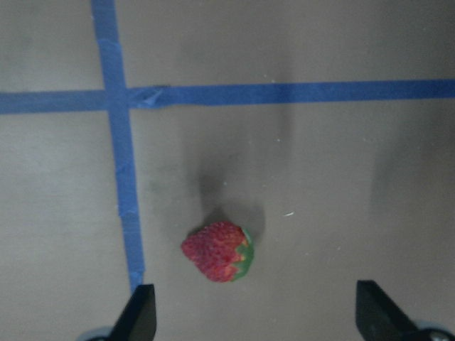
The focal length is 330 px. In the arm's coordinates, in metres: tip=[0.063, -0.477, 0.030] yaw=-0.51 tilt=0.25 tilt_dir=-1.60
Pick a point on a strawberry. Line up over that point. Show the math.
Strawberry: at (218, 249)
Spot straight below the gripper: (249, 274)
Gap right in the picture ≈ -0.015 m
Gap up in the picture ≈ 0.017 m
Picture right, in the arm's axes = (cos(yaw), sin(yaw)) = (cos(-0.51), sin(-0.51)) = (0.873, -0.488)
Picture up, in the arm's axes = (-sin(yaw), cos(yaw)) = (0.488, 0.873)
Move = gap right × picture right + gap up × picture up = -0.015 × (0.873, -0.488) + 0.017 × (0.488, 0.873) = (-0.005, 0.022) m
New position = tip + move = (0.063, -0.477) + (-0.005, 0.022) = (0.058, -0.455) m
Length of the move = √((-0.005)² + 0.022²) = 0.023 m
Lined up before the move (within 0.02 m)? 0.023 ≥ 0.02, so no
